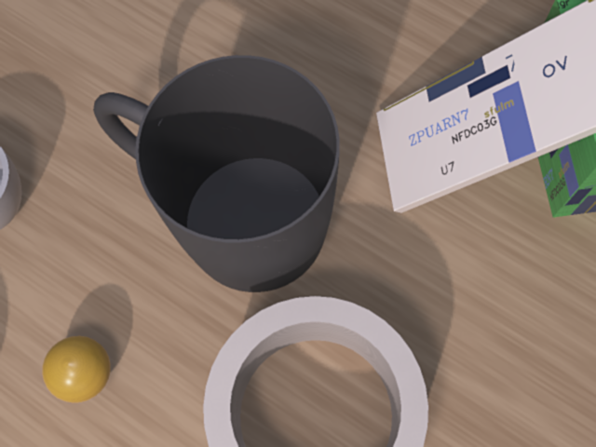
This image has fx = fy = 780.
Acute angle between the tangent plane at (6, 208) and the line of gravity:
5°
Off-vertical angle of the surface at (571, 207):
0°
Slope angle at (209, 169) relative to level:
85°
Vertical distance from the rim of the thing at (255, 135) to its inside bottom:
10.0cm
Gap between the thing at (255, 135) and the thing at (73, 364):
6.2cm
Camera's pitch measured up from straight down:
19°
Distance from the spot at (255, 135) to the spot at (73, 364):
14.6cm
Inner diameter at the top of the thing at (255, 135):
8.3cm
